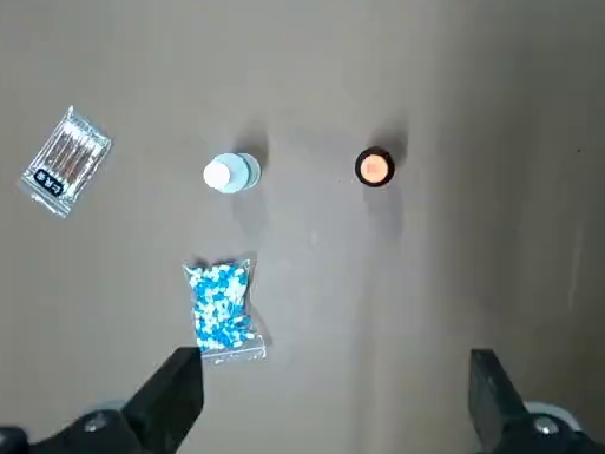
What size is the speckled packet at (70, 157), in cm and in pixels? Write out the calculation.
Actual span ≈ 12.7 cm
Edges: (39, 202), (92, 127)
Span in the image = √((92 − 39)² + (202 − 127)²) = 92 px
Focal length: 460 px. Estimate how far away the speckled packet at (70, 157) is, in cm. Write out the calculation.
Distance from the camera = focal length × actual span ÷ span in the image = 460 × 12.7 ÷ 92 = 63.5 cm
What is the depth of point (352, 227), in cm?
58.9
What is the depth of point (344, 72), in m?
0.568
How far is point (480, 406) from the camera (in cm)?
12.5
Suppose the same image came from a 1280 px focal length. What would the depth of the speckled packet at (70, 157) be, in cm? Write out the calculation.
Distance from the camera = focal length × actual span ÷ span in the image = 1280 × 12.7 ÷ 92 = 176.7 cm
